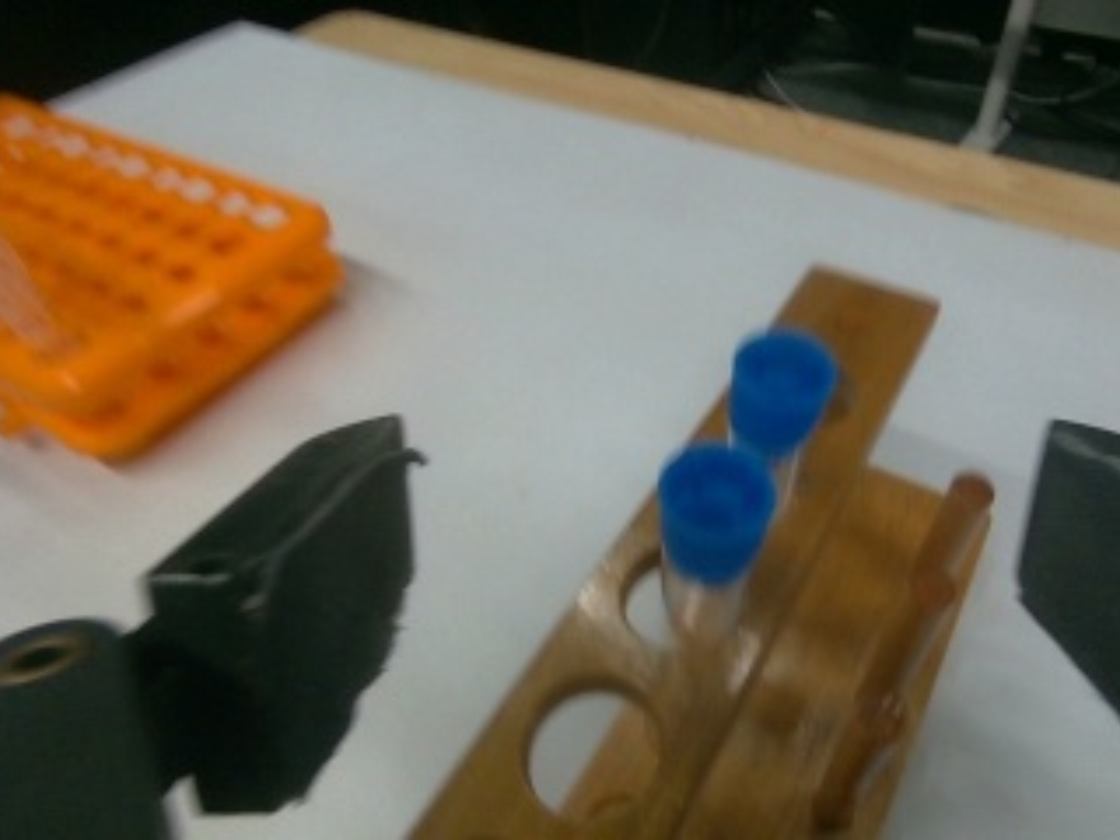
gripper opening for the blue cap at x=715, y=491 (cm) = 1.5
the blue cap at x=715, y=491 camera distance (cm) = 10.6
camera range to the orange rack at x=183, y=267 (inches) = 11.3
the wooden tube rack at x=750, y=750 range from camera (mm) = 188
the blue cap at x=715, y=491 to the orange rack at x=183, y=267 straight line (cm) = 26.6
